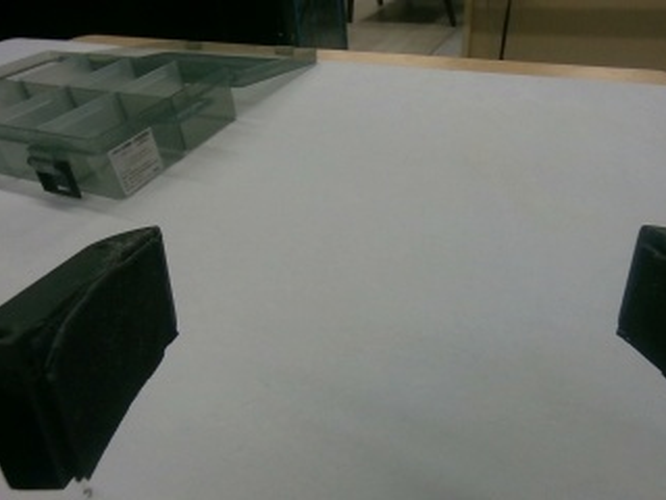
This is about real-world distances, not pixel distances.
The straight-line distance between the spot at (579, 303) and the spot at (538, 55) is 139 cm.
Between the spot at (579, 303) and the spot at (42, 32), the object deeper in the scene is the spot at (42, 32).
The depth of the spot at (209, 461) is 15 cm.
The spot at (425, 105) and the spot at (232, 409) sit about 28 cm from each other.
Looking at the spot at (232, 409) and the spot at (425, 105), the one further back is the spot at (425, 105).
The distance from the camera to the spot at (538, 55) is 132 cm.
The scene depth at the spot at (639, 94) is 32 cm.
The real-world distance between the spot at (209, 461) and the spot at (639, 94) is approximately 37 cm.
